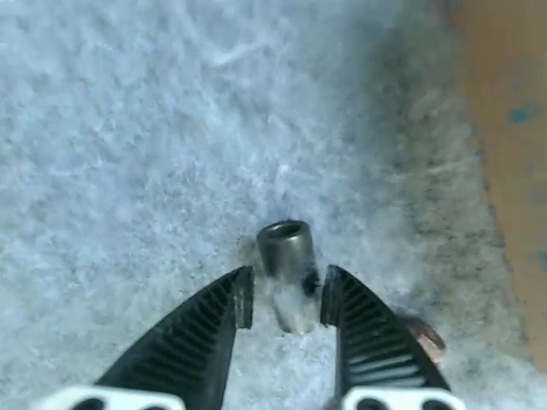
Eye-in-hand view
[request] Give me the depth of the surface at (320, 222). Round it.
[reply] 13 centimetres
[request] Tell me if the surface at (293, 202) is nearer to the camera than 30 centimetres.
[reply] yes
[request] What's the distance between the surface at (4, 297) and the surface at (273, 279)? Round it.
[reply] 10 centimetres
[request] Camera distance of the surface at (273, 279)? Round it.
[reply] 13 centimetres
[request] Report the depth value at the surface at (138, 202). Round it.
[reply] 13 centimetres
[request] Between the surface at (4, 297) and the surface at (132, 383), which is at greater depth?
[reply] the surface at (4, 297)
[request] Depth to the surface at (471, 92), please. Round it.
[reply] 12 centimetres
